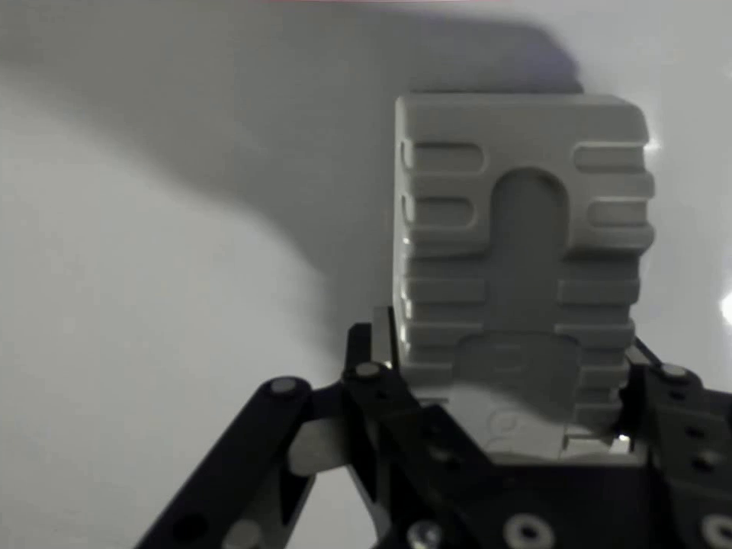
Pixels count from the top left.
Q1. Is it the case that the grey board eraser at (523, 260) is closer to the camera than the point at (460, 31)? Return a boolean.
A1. True

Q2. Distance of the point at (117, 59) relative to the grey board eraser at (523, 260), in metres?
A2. 0.13 metres

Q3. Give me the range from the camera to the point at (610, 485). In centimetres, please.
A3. 9 centimetres

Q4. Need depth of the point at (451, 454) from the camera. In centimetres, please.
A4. 9 centimetres

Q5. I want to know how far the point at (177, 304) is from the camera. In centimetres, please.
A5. 20 centimetres

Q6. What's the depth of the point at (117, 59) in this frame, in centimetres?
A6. 16 centimetres

